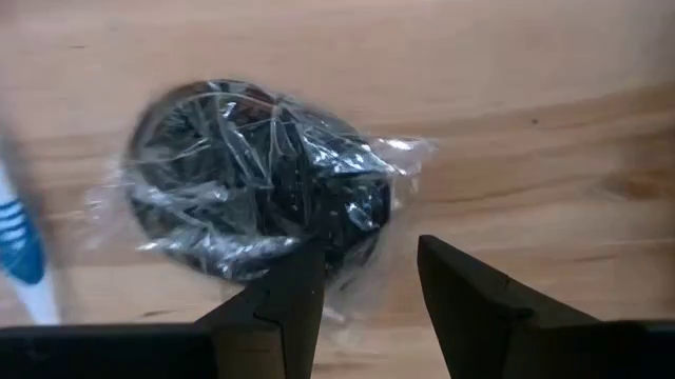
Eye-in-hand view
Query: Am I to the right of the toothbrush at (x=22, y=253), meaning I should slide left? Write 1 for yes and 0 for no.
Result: 1
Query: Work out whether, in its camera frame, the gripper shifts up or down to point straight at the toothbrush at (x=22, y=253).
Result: Down
